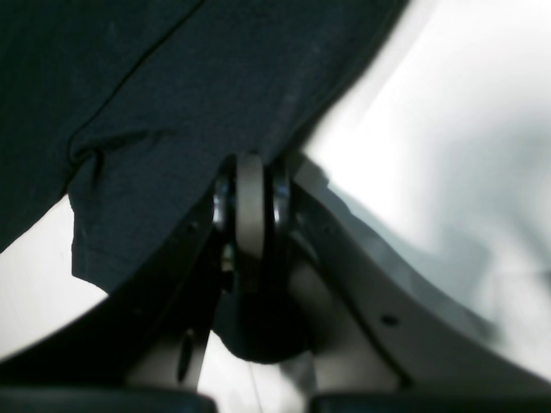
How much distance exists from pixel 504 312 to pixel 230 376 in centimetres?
10.3

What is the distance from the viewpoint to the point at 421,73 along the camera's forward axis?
0.09 meters

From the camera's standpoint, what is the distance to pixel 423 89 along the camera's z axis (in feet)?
0.30

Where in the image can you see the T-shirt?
[65,85]

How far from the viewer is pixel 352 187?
0.342ft

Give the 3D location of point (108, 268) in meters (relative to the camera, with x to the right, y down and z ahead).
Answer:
(-0.091, 0.034, 0.167)

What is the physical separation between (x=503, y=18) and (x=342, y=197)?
0.06 m

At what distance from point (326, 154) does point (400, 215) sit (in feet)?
0.10

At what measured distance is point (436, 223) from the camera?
3.65 inches

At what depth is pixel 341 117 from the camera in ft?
0.34

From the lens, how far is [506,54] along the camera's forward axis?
0.268 ft

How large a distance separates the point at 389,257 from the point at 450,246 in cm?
1.7

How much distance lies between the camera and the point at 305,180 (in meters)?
0.11

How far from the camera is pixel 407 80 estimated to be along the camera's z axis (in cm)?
9.4

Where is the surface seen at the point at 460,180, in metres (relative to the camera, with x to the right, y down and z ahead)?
(0.051, -0.007, 0.089)
